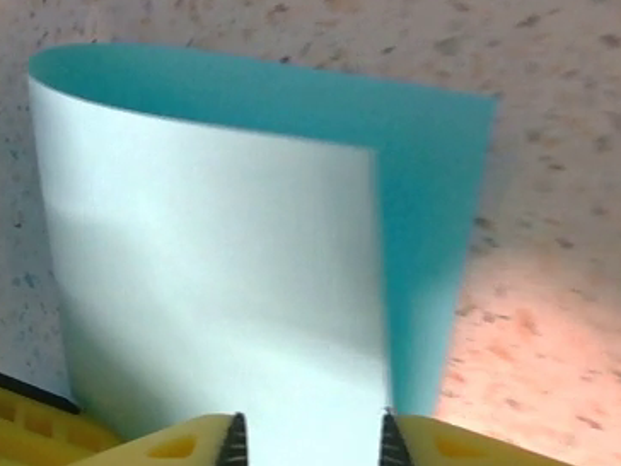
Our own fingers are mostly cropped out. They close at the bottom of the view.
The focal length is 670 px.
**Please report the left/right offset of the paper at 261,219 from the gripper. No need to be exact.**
Left by 1 cm

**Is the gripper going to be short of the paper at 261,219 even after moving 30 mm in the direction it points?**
Yes

